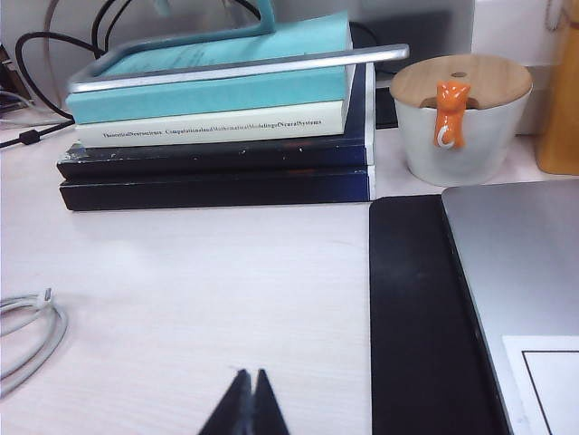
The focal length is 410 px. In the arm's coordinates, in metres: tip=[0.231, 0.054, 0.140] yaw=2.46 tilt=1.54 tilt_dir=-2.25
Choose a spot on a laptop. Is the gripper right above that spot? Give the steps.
Laptop: pixel (519, 272)
Going straight down, the gripper lands: below the image
Error right in the image ≈ 0.130 m
Error up in the image ≈ 0.139 m
Image right, in the arm's axes = (cos(yaw), sin(yaw)) = (cos(2.46), sin(2.46)) = (-0.777, 0.630)
Image up, in the arm's axes = (-sin(yaw), cos(yaw)) = (-0.630, -0.777)
Move = error right × image right + error up × image up = 0.130 × (-0.777, 0.630) + 0.139 × (-0.630, -0.777) = (-0.189, -0.026) m
Goal = tip + move = (0.231, 0.054) + (-0.189, -0.026) = (0.042, 0.028) m
Distance to move = √((-0.189)² + (-0.026)²) = 0.191 m
Lined up (within 0.02 m)? 0.191 ≥ 0.02, so no
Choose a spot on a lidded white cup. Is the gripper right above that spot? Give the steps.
Lidded white cup: pixel (460, 117)
Going straight down, the gripper lands: below the image
Error right in the image ≈ 0.118 m
Error up in the image ≈ 0.228 m
Image right, in the arm's axes = (cos(yaw), sin(yaw)) = (cos(2.46), sin(2.46)) = (-0.777, 0.630)
Image up, in the arm's axes = (-sin(yaw), cos(yaw)) = (-0.630, -0.777)
Move = error right × image right + error up × image up = 0.118 × (-0.777, 0.630) + 0.228 × (-0.630, -0.777) = (-0.235, -0.103) m
Goal = tip + move = (0.231, 0.054) + (-0.235, -0.103) = (-0.004, -0.049) m
Distance to move = √((-0.235)² + (-0.103)²) = 0.257 m
Lined up (within 0.02 m)? 0.257 ≥ 0.02, so no
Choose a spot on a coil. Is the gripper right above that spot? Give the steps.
Coil: pixel (28, 339)
Going straight down, the gripper lands: below the image
Error right in the image ≈ -0.195 m
Error up in the image ≈ 0.126 m
Image right, in the arm's axes = (cos(yaw), sin(yaw)) = (cos(2.46), sin(2.46)) = (-0.777, 0.630)
Image up, in the arm's axes = (-sin(yaw), cos(yaw)) = (-0.630, -0.777)
Move = error right × image right + error up × image up = -0.195 × (-0.777, 0.630) + 0.126 × (-0.630, -0.777) = (0.072, -0.221) m
Goal = tip + move = (0.231, 0.054) + (0.072, -0.221) = (0.303, -0.167) m
Distance to move = √(0.072² + (-0.221)²) = 0.232 m
Lined up (within 0.02 m)? 0.232 ≥ 0.02, so no
